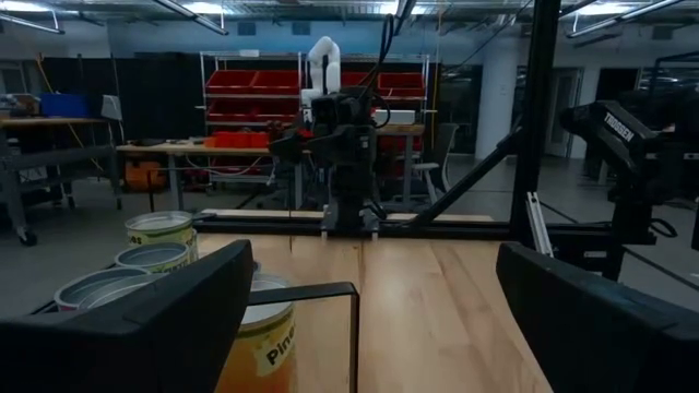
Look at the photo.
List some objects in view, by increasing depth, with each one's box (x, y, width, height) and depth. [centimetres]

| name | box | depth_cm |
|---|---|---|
| orange pineapple can | [215, 274, 82, 119] | 22.3 |
| metal tin can | [54, 266, 96, 45] | 26.1 |
| metal tin can | [115, 242, 75, 31] | 35.1 |
| metal tin can | [125, 211, 68, 35] | 38.1 |
| wooden workbench | [199, 234, 353, 159] | 48.1 |
| gray office chair | [413, 123, 46, 81] | 302.5 |
| red storage bin | [213, 131, 37, 17] | 305.6 |
| blue bin | [40, 94, 52, 24] | 308.3 |
| red storage bin | [205, 70, 53, 24] | 345.9 |
| red storage bin | [251, 71, 49, 24] | 350.3 |
| red storage bin | [206, 99, 50, 23] | 350.8 |
| red storage bin | [252, 99, 47, 24] | 352.2 |
| red storage bin | [378, 73, 47, 24] | 366.6 |

